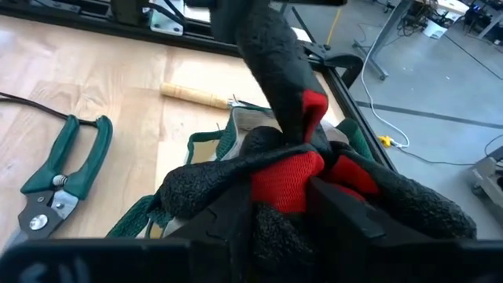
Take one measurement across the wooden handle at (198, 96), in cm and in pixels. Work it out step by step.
Actual size ≈ 9.3 cm
Endpoints: (160, 87), (228, 104)
Size in the image = √((228 - 160)² + (104 - 87)²) = 70 px
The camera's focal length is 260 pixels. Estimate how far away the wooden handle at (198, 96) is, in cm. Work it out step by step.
Depth = focal length · actual size / size in the image = 260 · 9.3 / 70 = 34.5 cm
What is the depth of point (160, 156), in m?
0.28
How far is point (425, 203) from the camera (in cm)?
8.6
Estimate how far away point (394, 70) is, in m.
2.85
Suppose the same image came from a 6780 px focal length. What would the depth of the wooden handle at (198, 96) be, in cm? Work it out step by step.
Depth = focal length · actual size / size in the image = 6780 · 9.3 / 70 = 900.8 cm
